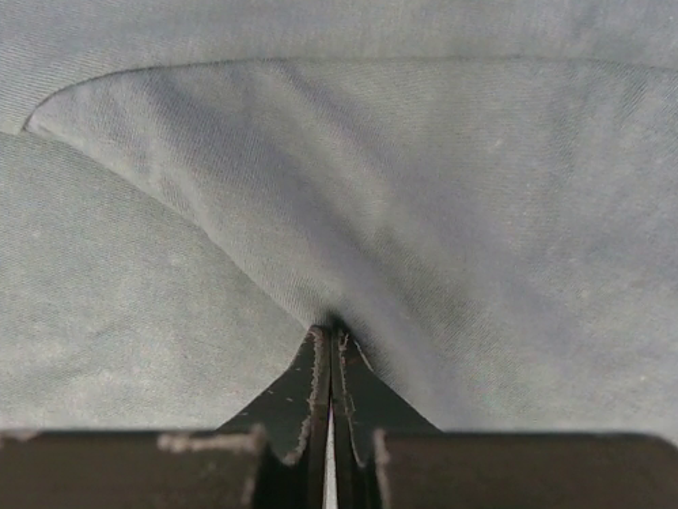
Input: Range to the surface at [560, 109]? (Unit: cm)
Output: 13.7 cm.
Input: distance from camera to the surface at [415, 115]? (Unit: cm)
Output: 13.7 cm.
Input: Camera distance of the surface at [273, 166]? (Unit: cm)
Output: 13.7 cm.
Input: For the log: distance between the surface at [273, 166] and the surface at [108, 163]? (Unit: cm)
Output: 4.2 cm.
